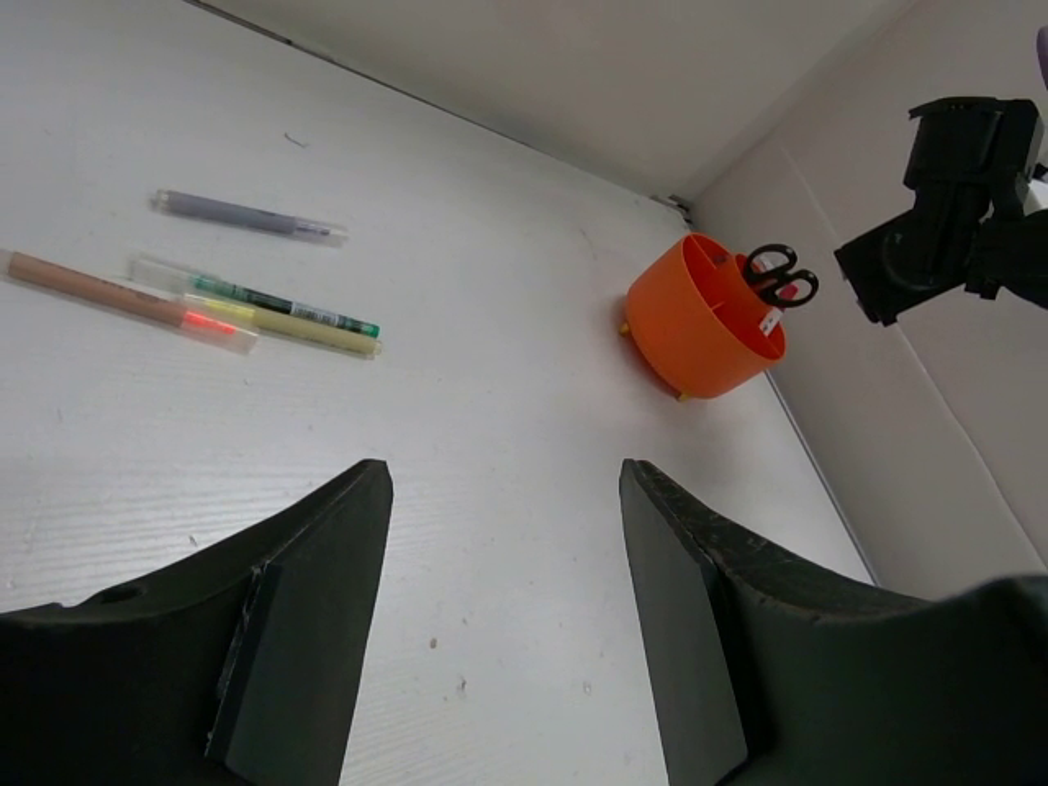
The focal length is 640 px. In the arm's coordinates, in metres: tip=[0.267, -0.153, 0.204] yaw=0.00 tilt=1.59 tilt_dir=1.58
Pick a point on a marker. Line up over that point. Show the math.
Marker: at (161, 274)
Where the gripper would land: (236, 683)
Error right in the picture: about -0.099 m
Error up in the picture: about 0.192 m
Picture right, in the arm's axes = (cos(yaw), sin(yaw)) = (cos(0.00), sin(0.00)) = (1.000, 0.000)
Picture up, in the arm's axes = (-sin(yaw), cos(yaw)) = (0.000, 1.000)
Move = error right * picture right + error up * picture up = -0.099 * (1.000, 0.000) + 0.192 * (0.000, 1.000) = (-0.099, 0.192) m
New position = tip + move = (0.267, -0.153) + (-0.099, 0.192) = (0.168, 0.039) m
Distance to move = sqrt((-0.099)^2 + 0.192^2) = 0.216 m
Lined up already (within 0.02 m)? 0.216 >= 0.02, so no
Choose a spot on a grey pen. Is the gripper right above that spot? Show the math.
Grey pen: at (176, 203)
Where the gripper would land: (236, 683)
Error right in the picture: about -0.111 m
Error up in the picture: about 0.244 m
Picture right, in the arm's axes = (cos(yaw), sin(yaw)) = (cos(0.00), sin(0.00)) = (1.000, 0.000)
Picture up, in the arm's axes = (-sin(yaw), cos(yaw)) = (0.000, 1.000)
Move = error right * picture right + error up * picture up = -0.111 * (1.000, 0.000) + 0.244 * (0.000, 1.000) = (-0.111, 0.244) m
New position = tip + move = (0.267, -0.153) + (-0.111, 0.244) = (0.156, 0.091) m
Distance to move = sqrt((-0.111)^2 + 0.244^2) = 0.268 m
Lined up (within 0.02 m)? 0.268 >= 0.02, so no
